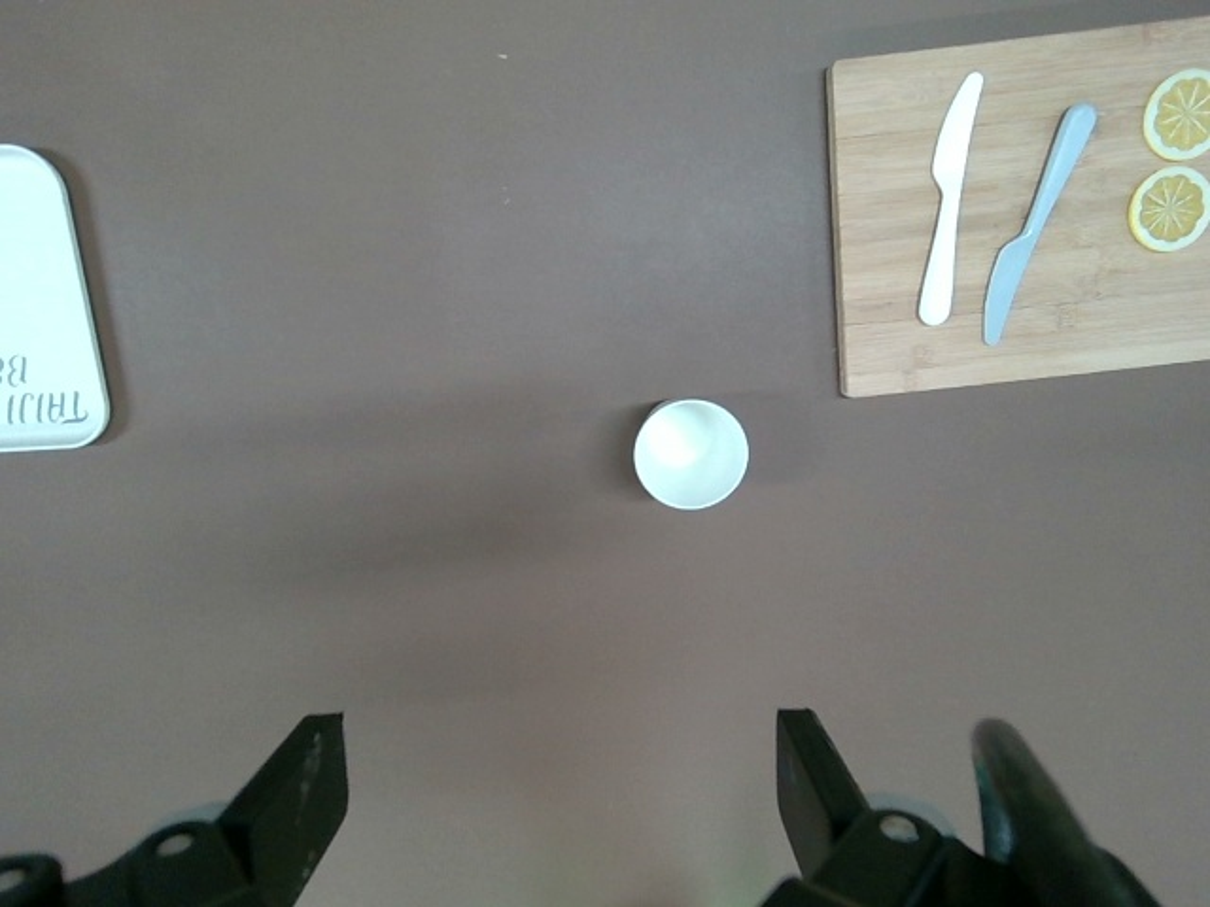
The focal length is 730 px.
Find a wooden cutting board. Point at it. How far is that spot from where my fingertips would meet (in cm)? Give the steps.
Where the fingertips would meet: at (560, 722), depth: about 16.4 cm
Wooden cutting board: at (1076, 320), depth: about 54.3 cm
Ahead = object depth - fingertip depth = 54.3 - 16.4 = 37.9 cm
Right of the fingertips: about 36.1 cm
Down from the fingertips: about -16.2 cm
Straight-line distance = sqrt(ahead^2 + right^2 + down^2) = sqrt(37.9^2 + 36.1^2 + (-16.2)^2) = 54.8 cm
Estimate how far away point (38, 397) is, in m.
0.558
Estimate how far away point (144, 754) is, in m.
0.625
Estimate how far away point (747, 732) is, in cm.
62.7
